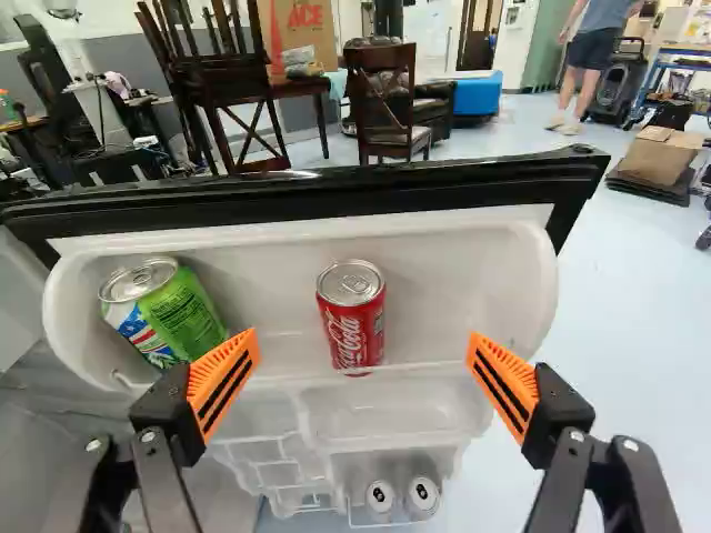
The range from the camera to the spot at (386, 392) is 0.383 m.
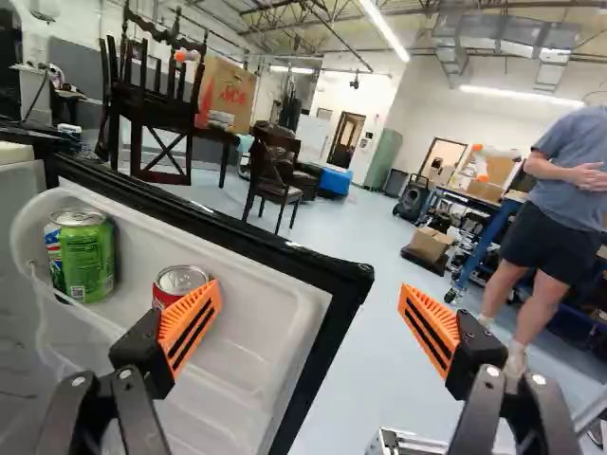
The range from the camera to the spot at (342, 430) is 0.846 m.
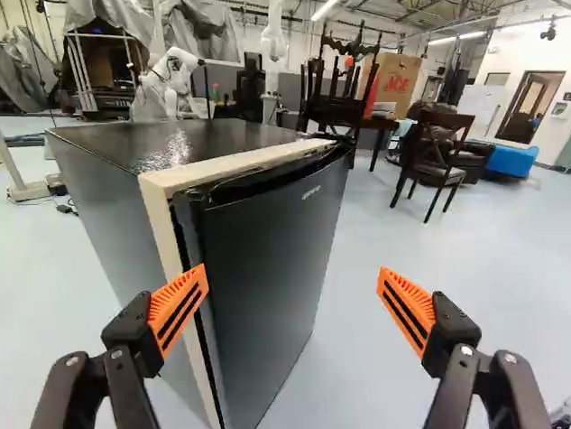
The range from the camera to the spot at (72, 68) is 3.697 m.
